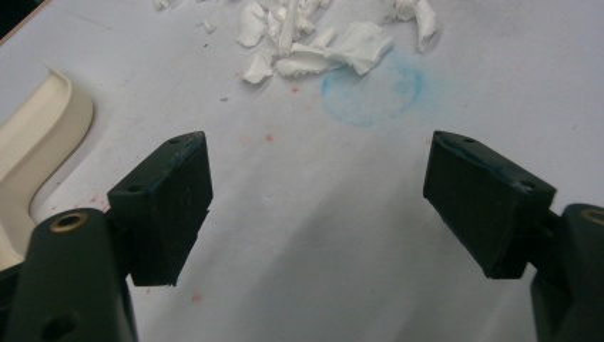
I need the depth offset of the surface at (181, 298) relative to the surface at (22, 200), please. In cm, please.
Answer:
-5.2
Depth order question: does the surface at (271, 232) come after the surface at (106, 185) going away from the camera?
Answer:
Nope.
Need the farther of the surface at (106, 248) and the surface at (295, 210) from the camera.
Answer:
surface at (295, 210)
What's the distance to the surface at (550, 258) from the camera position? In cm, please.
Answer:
6.6
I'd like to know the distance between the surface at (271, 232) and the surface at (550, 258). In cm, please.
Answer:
8.7
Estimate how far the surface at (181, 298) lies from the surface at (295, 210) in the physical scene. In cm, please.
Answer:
5.7
